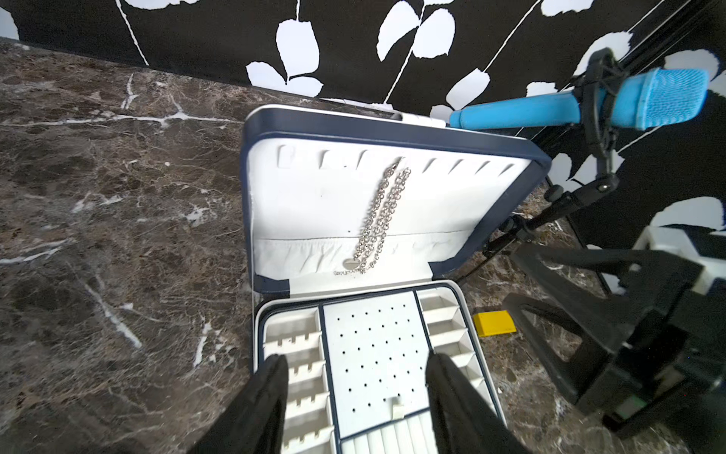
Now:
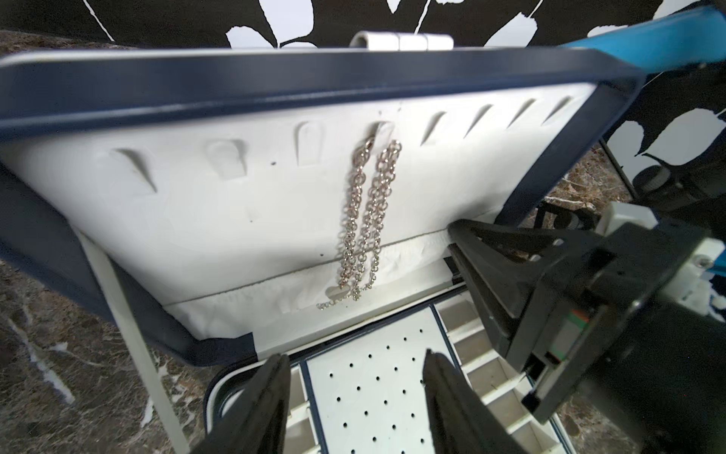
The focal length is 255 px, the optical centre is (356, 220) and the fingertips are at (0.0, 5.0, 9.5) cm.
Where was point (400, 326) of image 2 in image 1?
[390, 298]
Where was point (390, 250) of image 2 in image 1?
[392, 239]
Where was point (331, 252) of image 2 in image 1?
[355, 231]
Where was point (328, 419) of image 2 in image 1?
[333, 346]
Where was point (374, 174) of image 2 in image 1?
[393, 184]
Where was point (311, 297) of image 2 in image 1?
[332, 262]
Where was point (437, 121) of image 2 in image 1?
[431, 162]
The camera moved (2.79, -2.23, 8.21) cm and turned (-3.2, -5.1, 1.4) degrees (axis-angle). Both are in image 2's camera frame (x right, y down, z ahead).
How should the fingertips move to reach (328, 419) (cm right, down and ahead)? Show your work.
Same point in image 1: (333, 346)
Lens distortion: small
Without the rotation = (333, 346) rotated by (3.2, 5.1, -1.4) degrees = (359, 329)
Parallax in y = 329 − 419 = -90 px
Pixels from centre = 329 − 220 = 109 px
Depth = (focal length × move down − pixels from centre × move ahead) ÷ parallax = (255 × (-2.23) − 109 × 8.21) ÷ (-90) = (-568.65 − 894.89) ÷ (-90) = -1463.54 ÷ (-90) = 16.3 cm
Right of the camera ≈ -1.8 cm
Down from the camera ≈ 12.0 cm
Offset = (right, down, depth) − fingertips = (-1.8, 12.0, 16.3) − (0.0, 5.0, 9.5) = (-1.8, 7.0, 6.8) cm
Is that point where the fingertips would close? no
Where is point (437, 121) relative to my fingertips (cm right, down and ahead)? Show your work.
Same point in image 1: (431, 162)
Lens distortion: small, but non-square pixels can throw off triangulation
Depth by eye ≈ 10.4 cm
Right of the camera ≈ 3.3 cm
Down from the camera ≈ -3.8 cm
Offset = (right, down, depth) − fingertips = (3.3, -3.8, 10.4) − (0.0, 5.0, 9.5) = (3.3, -8.8, 0.9) cm
Is that point where the fingertips would close? no
